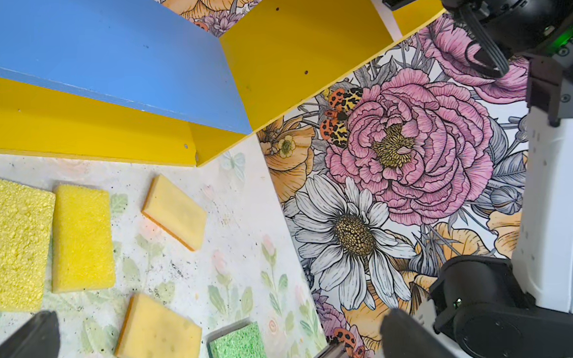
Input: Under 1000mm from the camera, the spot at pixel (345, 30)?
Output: Yes
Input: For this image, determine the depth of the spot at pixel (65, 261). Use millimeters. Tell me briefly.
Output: The camera sees the spot at pixel (65, 261) at a depth of 339mm.
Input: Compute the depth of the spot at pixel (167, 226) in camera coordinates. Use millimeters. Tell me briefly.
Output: The depth of the spot at pixel (167, 226) is 501mm.
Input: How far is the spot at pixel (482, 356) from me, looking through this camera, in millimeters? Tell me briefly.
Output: The distance from the camera to the spot at pixel (482, 356) is 398mm.
